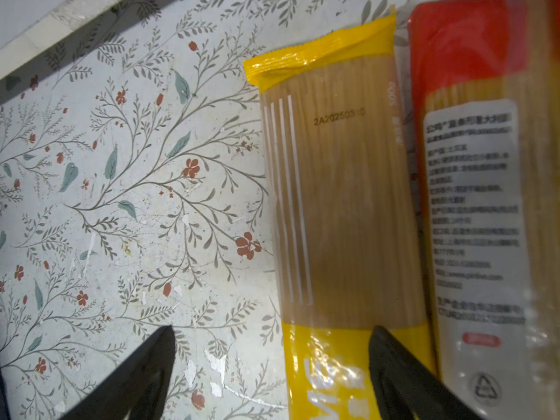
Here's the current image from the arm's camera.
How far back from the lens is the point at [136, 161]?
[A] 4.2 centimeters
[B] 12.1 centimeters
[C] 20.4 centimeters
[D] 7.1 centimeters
[C] 20.4 centimeters

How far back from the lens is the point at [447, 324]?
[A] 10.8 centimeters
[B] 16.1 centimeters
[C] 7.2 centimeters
[A] 10.8 centimeters

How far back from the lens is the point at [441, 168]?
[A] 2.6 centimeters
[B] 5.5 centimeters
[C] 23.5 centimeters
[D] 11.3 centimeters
[D] 11.3 centimeters

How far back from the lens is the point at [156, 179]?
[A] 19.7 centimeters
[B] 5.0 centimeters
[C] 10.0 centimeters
[A] 19.7 centimeters

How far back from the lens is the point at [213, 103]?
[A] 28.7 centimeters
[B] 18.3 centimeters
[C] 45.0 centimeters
[B] 18.3 centimeters

